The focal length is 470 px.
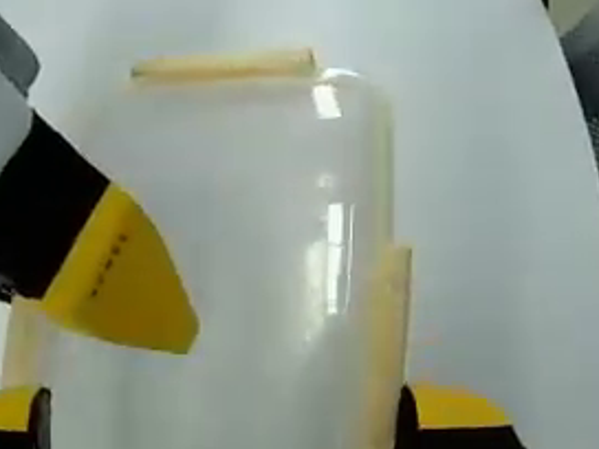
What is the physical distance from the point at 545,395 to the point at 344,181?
0.131 m

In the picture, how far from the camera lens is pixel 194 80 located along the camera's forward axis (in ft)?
0.761

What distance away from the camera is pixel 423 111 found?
0.688 feet

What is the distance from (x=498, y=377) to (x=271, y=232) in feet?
0.385

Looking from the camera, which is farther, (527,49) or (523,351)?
(527,49)

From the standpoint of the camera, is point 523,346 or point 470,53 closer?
point 523,346

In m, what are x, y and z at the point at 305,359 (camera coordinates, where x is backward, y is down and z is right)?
(-0.188, 0.056, 0.003)

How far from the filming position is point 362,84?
0.218 meters

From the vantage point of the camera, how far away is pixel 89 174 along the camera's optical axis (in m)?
0.071

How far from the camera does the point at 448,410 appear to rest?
97 mm

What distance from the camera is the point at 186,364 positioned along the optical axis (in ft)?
0.637

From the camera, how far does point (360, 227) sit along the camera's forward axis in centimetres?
20.0

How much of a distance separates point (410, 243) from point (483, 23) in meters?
0.125

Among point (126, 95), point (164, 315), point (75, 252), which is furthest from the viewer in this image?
point (126, 95)

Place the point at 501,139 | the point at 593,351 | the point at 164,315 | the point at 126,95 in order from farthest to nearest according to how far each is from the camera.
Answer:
the point at 126,95, the point at 501,139, the point at 593,351, the point at 164,315

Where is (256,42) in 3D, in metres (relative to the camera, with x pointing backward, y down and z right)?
(-0.232, -0.095, -0.022)

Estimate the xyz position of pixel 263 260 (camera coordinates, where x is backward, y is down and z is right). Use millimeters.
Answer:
(-202, 16, -16)

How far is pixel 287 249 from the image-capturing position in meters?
0.202

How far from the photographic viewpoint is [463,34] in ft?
0.713

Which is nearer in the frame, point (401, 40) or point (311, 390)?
point (311, 390)

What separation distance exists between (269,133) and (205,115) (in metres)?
0.035

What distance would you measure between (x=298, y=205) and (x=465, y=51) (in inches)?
4.56

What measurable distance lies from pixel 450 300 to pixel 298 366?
68 millimetres
